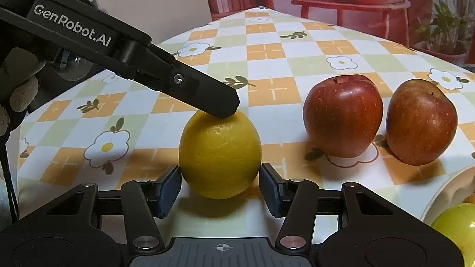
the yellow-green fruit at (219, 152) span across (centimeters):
4.4
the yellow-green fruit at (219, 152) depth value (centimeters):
12.2
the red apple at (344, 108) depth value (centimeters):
14.7
